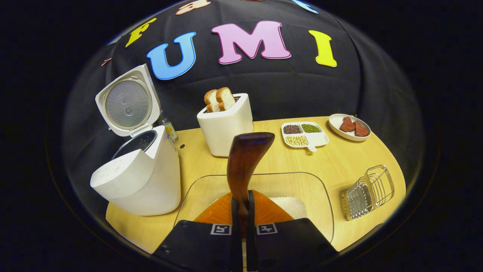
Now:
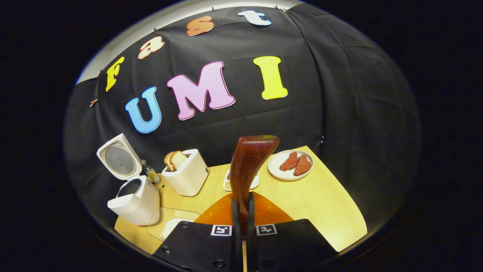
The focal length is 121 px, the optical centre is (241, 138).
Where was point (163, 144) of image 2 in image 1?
[191, 91]
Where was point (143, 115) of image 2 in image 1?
[170, 60]
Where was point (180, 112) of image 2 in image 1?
[223, 56]
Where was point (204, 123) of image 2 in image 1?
[251, 71]
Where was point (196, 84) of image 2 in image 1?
[249, 32]
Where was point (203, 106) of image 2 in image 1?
[254, 53]
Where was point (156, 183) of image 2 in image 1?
[171, 143]
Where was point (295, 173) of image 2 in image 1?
[357, 135]
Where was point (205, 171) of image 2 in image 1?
[252, 123]
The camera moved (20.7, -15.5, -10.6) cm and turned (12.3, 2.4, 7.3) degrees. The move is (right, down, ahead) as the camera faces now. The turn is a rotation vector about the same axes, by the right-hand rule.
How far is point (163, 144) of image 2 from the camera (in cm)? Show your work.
In image 1: (191, 91)
Lens distortion: too large to triangulate
Depth by eye ~ 71.2 cm
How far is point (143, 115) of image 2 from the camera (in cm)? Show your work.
In image 1: (170, 60)
Lens distortion: too large to triangulate
Depth by eye ~ 61.5 cm
